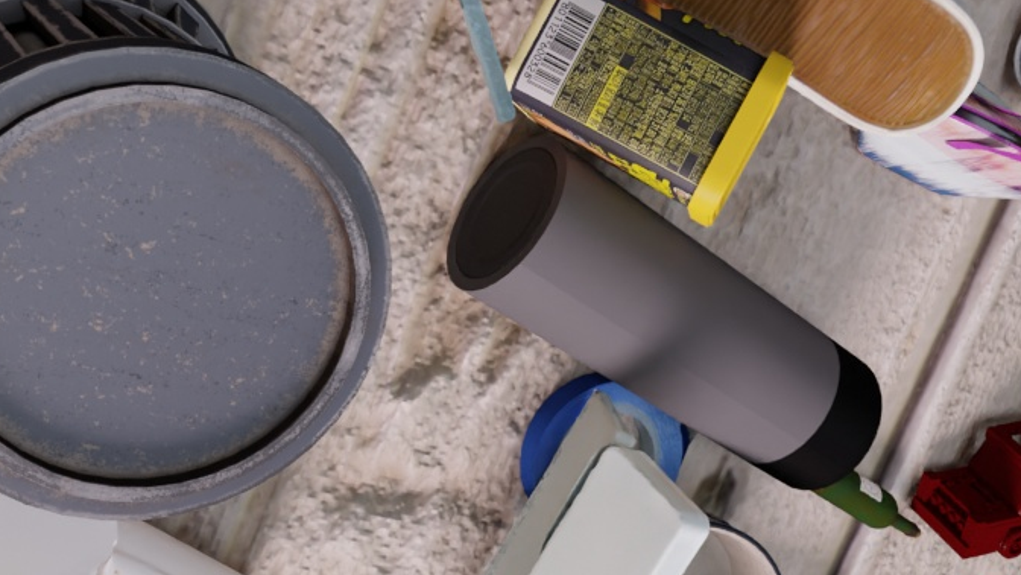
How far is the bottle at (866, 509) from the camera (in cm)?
86.0
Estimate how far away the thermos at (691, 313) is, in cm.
71.1
